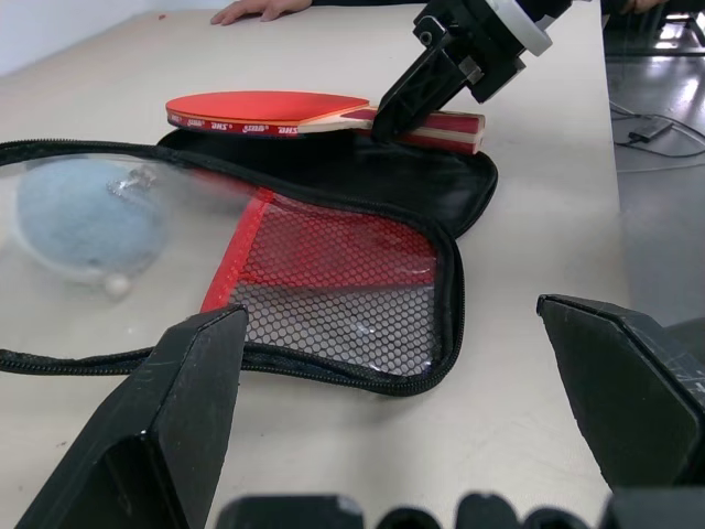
How far does the camera sit from the small ball at (116, 284)? A rough figure will do. Don't use digits.
Answer:
twenty-four centimetres
how far between the point at (100, 467) and the small ball at (116, 284)
A rough figure will do. Don't use digits.
Answer:
twenty-one centimetres
How far into the scene is the point at (383, 333), counting from the camera? A rough figure will do. Don't use digits.
Answer:
twenty centimetres
Checking: how far is the point at (448, 436) from my camera right now? A rough figure will do. Don't use digits.
Answer:
seventeen centimetres
Camera-to-point at (209, 459) range? A rough figure will do. Don't use digits.
Answer:
seven centimetres
Judging by depth only, is the point at (295, 273) nearer to the viewer than the point at (144, 370)? Return a boolean.
Answer:
false
